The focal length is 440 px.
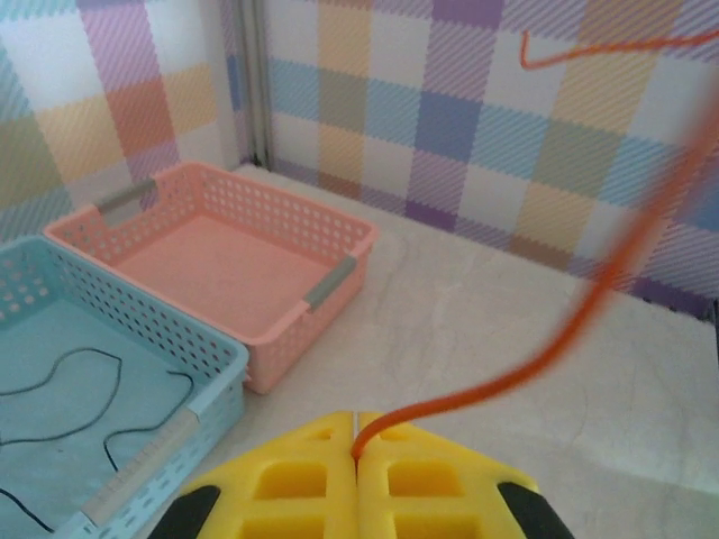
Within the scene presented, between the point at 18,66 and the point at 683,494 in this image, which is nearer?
the point at 683,494

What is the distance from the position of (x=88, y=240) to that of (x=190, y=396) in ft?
0.747

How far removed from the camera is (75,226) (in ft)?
1.548

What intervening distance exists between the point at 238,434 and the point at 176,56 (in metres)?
0.520

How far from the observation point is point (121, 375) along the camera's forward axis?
0.412 m

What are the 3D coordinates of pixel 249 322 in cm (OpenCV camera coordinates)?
(-11.0, 5.5, 47.2)

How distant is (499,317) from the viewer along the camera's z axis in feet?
1.642

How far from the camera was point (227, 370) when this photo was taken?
0.327m

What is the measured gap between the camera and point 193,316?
1.193 feet

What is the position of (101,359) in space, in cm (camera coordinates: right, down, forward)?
(-24.3, 8.6, 42.3)

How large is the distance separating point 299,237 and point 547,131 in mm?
344

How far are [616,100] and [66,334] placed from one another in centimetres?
65.3

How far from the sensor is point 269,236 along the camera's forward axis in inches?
22.74

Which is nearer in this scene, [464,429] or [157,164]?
[464,429]

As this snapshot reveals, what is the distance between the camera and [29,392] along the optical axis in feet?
1.285

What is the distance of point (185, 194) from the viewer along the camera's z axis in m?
0.589

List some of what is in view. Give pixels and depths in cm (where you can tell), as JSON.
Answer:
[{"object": "orange cable", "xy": [528, 372]}, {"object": "pink basket", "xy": [329, 285], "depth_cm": 40.3}]
